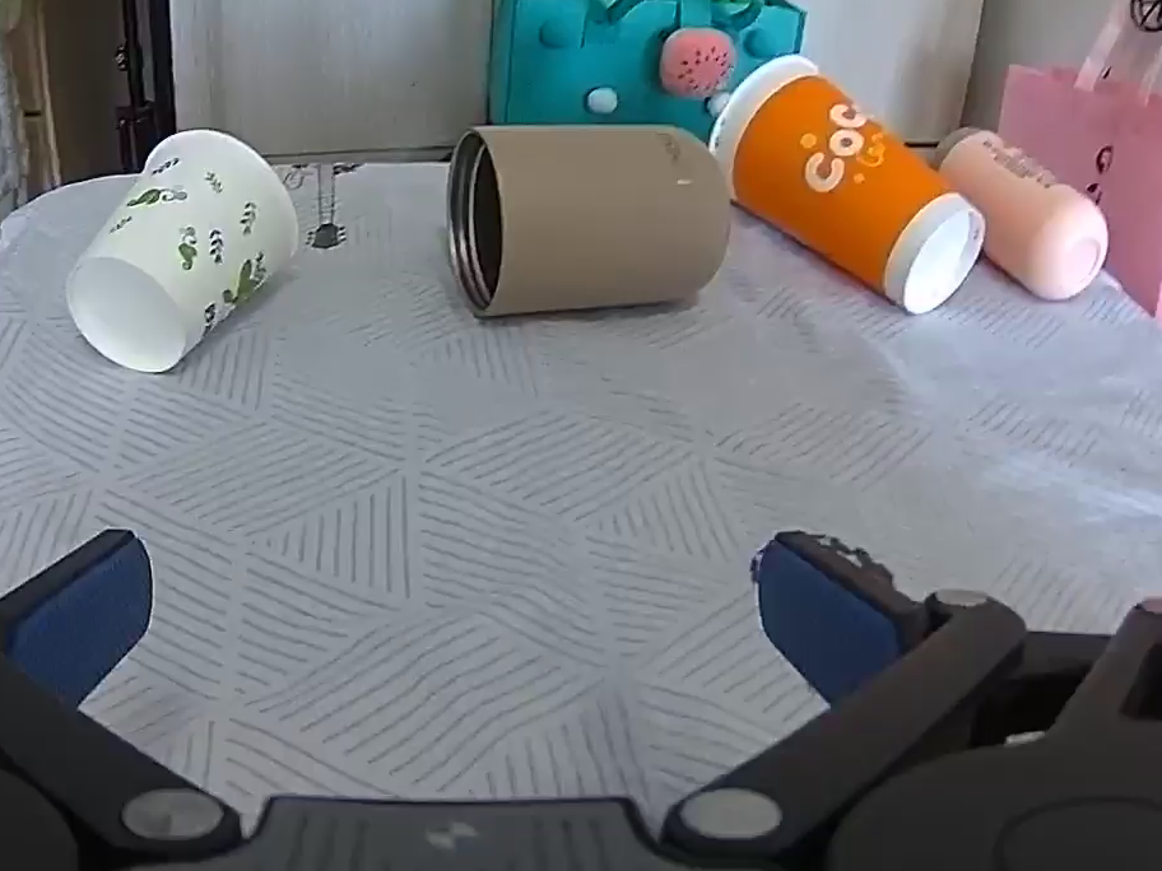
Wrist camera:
Q1. Scanning the image from left to right, is the tan cup at 557,218 passed before the white leaf-print paper cup at 203,229?
[A] yes
[B] no
A1. B

Q2. Sharing only one half of the picture, right or left, which half would mostly show the pink bag at 1123,143?
[A] right
[B] left
A2. A

